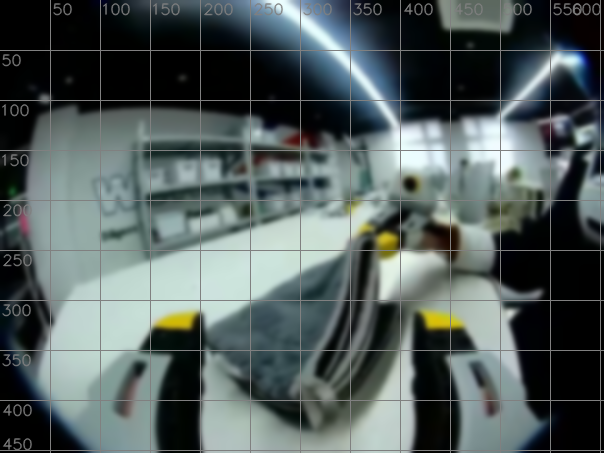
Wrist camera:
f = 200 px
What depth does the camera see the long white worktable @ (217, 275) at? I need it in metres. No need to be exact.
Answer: 0.5 m
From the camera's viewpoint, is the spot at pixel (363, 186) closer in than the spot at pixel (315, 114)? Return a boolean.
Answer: true
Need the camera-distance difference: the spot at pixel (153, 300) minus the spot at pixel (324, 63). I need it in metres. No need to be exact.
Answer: -2.1 m
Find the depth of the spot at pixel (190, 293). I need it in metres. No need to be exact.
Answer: 0.4 m
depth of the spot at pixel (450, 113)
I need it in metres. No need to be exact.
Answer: 4.0 m
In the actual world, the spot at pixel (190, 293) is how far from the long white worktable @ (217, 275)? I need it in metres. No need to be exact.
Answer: 0.1 m
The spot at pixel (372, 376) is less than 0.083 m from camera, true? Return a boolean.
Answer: false
